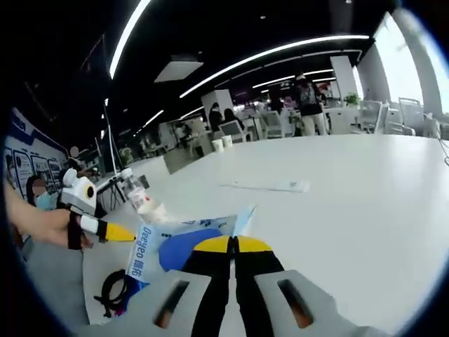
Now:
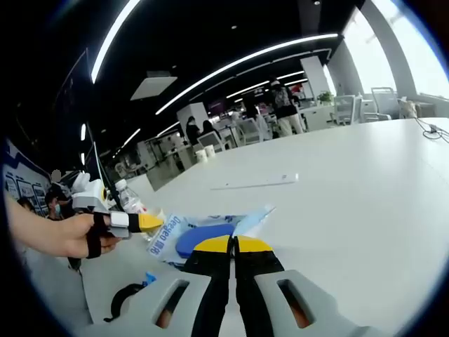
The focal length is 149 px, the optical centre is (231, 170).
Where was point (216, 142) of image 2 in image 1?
[237, 131]
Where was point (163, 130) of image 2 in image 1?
[187, 114]
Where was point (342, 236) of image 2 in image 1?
[334, 268]
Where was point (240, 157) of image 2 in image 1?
[256, 153]
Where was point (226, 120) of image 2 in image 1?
[250, 110]
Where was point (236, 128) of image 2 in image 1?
[259, 119]
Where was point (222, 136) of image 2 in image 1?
[245, 125]
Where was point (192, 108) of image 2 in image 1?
[217, 94]
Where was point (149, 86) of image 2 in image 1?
[173, 70]
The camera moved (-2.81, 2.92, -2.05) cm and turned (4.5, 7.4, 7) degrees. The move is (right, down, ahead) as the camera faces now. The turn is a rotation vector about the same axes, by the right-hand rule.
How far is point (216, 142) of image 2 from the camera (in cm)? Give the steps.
Match in image 1: (237, 131)
Lens distortion: small
With the camera's turn undone = (237, 131) rotated by (-4.5, -7.4, -7) degrees = (214, 144)
Shift in x = 214 - 216 = -2 px, too small to triangulate
Depth by eye ≈ 288.9 cm
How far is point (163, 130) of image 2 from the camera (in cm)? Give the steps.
Match in image 1: (187, 114)
Lens distortion: too large to triangulate
Depth by eye ≈ 525.6 cm
